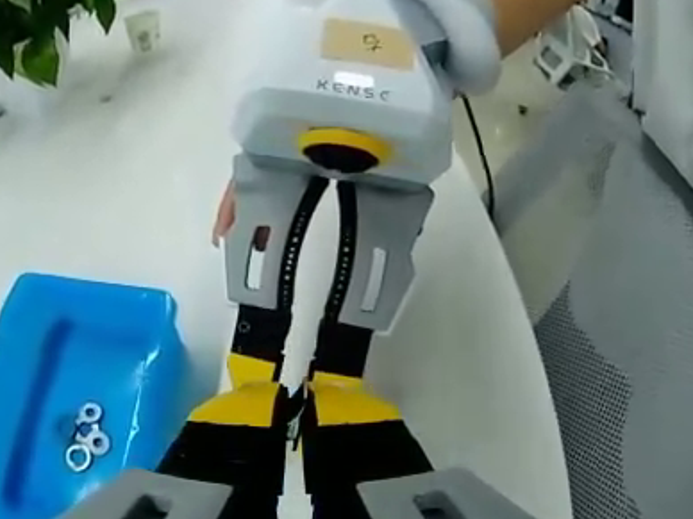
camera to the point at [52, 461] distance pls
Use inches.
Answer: 6.1 in
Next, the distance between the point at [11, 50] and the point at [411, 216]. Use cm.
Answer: 49.9 cm
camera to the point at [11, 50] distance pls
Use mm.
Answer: 266 mm
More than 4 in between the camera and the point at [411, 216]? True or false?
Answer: True
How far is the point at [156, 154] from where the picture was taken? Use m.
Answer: 0.360 m
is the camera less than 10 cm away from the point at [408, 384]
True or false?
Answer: False
